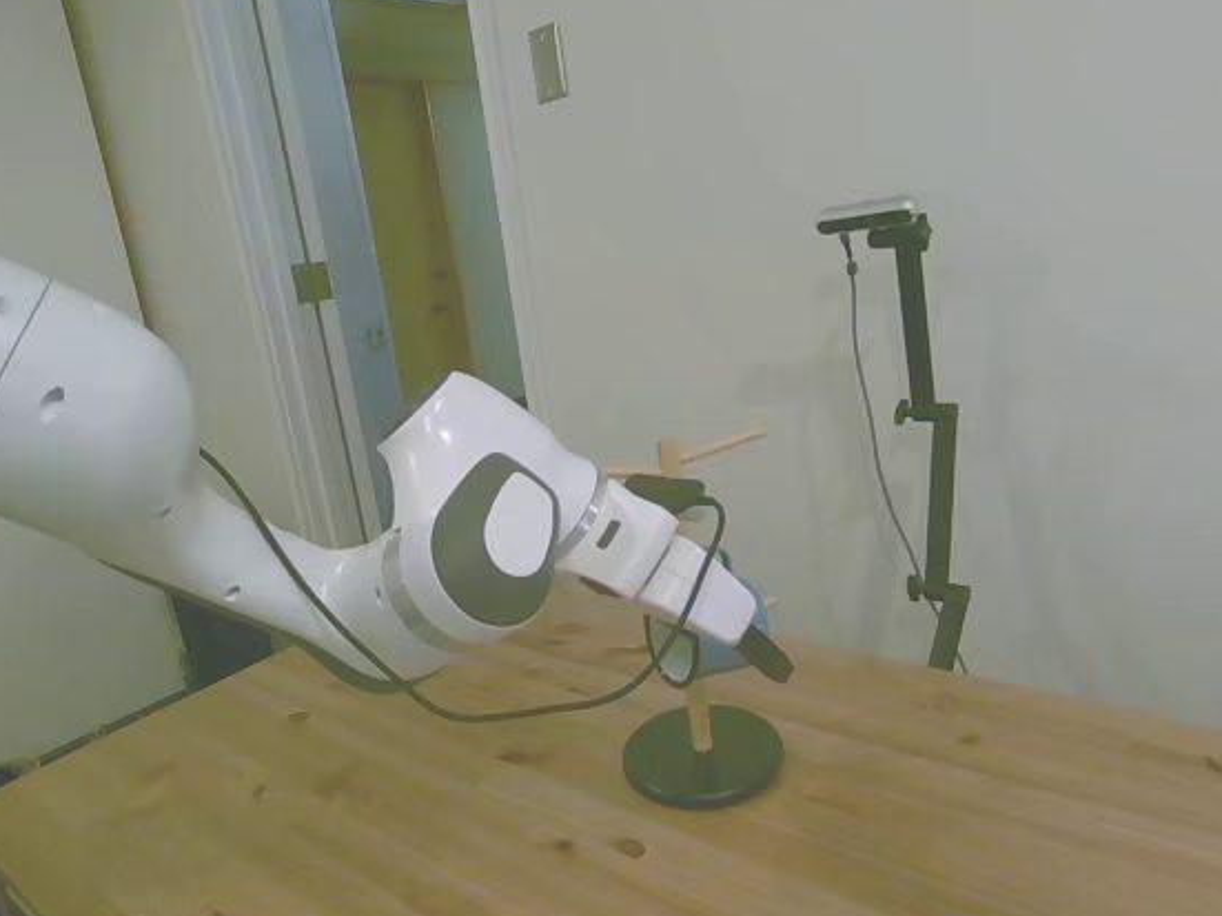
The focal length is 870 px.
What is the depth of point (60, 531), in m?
0.41
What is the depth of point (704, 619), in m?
0.57
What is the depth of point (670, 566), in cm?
56.8
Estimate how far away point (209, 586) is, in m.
0.51
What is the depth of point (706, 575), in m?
0.57
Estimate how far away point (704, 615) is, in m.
0.57
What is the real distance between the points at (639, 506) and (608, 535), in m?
0.03
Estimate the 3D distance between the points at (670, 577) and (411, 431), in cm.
18.9
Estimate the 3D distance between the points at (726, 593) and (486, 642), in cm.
16.1
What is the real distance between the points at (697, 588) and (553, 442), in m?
0.14
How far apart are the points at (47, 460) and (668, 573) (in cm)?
34.9
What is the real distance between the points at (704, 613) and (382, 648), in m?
0.20
